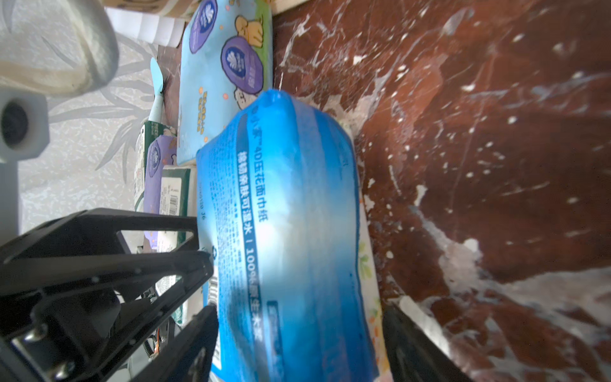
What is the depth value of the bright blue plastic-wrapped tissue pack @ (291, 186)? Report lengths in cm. 8.8 centimetres
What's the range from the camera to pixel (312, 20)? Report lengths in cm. 17.1 centimetres
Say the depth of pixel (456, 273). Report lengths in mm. 97 millimetres
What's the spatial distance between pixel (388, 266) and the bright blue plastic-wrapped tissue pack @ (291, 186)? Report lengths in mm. 74 millimetres
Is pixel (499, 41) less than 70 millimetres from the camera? no
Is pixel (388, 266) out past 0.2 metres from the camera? no
